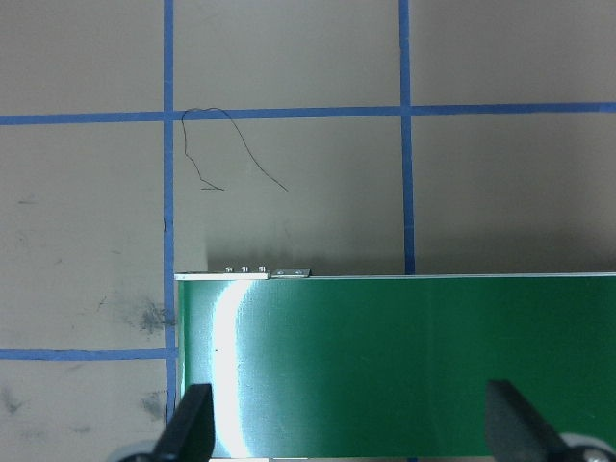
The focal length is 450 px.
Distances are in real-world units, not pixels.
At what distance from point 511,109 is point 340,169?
0.184m

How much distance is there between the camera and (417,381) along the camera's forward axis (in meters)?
0.378

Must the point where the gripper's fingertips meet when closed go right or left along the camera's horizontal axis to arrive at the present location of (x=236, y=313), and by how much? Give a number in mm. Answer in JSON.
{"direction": "left", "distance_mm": 77}

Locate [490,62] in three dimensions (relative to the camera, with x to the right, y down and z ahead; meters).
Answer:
(0.181, -0.171, 0.451)

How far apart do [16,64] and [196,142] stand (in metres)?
0.208

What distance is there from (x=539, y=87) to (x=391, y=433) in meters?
0.364

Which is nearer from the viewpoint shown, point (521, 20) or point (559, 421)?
point (559, 421)

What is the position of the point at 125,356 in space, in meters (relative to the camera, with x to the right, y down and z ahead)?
(-0.189, 0.128, 0.452)

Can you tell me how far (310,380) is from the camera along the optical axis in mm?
380

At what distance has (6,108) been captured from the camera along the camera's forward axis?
461 millimetres

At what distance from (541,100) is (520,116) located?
2.7cm

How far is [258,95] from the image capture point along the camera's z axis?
1.495 feet

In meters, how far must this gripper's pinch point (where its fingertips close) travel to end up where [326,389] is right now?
0.232

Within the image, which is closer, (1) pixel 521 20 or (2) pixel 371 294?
(2) pixel 371 294

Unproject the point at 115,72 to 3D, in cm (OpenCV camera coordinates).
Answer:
(-20.3, -16.3, 45.9)

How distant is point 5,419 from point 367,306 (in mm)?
390

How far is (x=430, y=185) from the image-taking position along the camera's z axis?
1.475 feet

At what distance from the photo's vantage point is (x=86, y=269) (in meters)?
0.455

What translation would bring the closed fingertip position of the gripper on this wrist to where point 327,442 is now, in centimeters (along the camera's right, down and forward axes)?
(0.1, 12.1, 21.6)

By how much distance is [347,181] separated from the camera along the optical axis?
17.77 inches

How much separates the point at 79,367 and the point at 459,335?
1.225 feet

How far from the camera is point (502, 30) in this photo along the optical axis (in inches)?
17.79

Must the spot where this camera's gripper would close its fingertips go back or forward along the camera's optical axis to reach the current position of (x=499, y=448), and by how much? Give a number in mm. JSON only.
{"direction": "back", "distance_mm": 25}

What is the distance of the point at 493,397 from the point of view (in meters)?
0.139

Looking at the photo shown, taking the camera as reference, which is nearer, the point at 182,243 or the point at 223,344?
the point at 223,344
